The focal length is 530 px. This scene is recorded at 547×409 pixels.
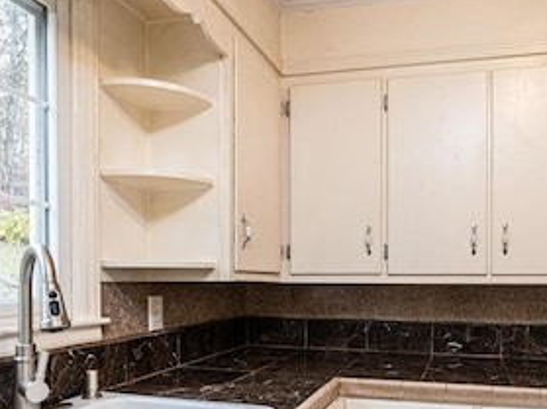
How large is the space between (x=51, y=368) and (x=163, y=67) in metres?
1.01

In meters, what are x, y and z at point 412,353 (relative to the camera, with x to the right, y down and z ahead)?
(0.61, 0.64, 2.15)

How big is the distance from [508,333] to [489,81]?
3.30ft

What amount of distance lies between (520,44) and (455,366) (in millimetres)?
1225

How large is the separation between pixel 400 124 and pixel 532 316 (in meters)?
0.96

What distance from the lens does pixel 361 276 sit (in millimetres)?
2045

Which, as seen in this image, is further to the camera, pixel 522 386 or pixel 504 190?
pixel 504 190

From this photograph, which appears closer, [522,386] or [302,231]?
[522,386]

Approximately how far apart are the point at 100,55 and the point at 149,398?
997mm

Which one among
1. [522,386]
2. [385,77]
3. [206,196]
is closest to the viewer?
[522,386]

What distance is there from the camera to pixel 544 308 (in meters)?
2.01

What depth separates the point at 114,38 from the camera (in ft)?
5.88

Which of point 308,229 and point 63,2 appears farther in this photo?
point 308,229

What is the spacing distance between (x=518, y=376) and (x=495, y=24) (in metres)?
1.31

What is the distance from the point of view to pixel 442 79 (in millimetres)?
2026

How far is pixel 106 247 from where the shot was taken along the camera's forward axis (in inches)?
65.7

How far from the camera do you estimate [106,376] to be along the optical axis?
1.60 meters

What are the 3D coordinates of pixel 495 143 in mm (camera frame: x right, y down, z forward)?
(831, -224, 1914)

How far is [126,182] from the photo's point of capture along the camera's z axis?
1.74 m

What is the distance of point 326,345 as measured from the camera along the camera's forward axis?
91.1 inches

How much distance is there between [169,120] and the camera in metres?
1.86

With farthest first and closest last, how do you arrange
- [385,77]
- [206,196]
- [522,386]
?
[385,77] > [206,196] > [522,386]

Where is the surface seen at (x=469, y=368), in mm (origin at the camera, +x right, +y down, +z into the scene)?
(725, 605, 1798)
